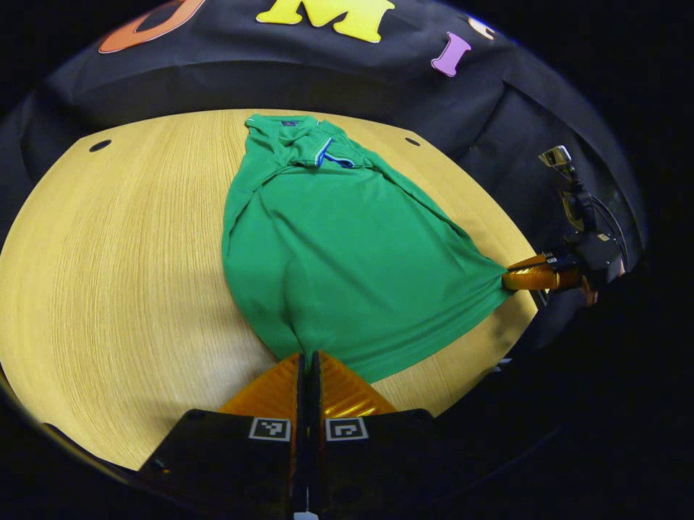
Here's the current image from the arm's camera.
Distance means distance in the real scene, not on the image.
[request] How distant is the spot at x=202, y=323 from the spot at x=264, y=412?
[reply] 10.3 centimeters
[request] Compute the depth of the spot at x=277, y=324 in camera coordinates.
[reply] 16.2 centimeters
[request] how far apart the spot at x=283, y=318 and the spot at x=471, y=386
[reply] 21.5 centimeters
